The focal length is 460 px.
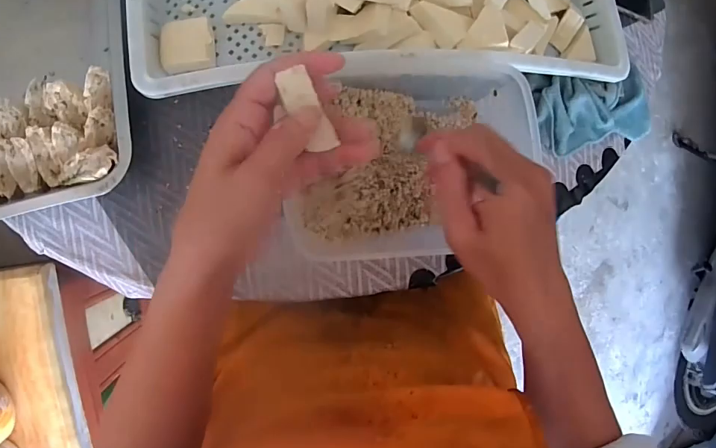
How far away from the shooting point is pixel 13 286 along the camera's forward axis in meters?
0.48

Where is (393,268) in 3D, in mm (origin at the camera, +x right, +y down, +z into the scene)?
(32, 40, 418)

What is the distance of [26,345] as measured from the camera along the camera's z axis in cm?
49.0

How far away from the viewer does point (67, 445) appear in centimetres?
49.7

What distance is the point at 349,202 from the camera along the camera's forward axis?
1.217 ft

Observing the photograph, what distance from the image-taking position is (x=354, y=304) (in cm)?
43.7

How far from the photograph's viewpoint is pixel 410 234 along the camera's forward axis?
408 millimetres

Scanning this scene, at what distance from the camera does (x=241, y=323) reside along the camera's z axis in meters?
0.42

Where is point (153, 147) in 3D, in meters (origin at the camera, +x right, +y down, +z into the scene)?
(-0.177, -0.073, 0.376)

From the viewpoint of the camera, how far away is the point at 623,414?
1.33m

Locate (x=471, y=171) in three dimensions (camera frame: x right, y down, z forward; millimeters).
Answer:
(68, -33, 270)

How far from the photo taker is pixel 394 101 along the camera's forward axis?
0.39 meters
